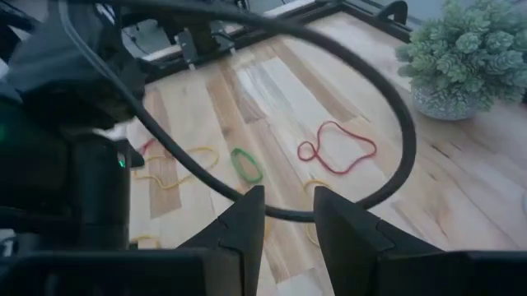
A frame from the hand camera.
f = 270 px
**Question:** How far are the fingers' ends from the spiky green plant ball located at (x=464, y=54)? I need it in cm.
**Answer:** Approx. 30 centimetres.

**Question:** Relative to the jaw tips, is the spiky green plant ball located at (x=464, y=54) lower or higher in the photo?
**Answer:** Higher.

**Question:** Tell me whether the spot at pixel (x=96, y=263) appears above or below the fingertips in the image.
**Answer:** Below.

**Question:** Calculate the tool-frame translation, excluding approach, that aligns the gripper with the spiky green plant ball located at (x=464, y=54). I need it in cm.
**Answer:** 21 centimetres right; 5 centimetres up.

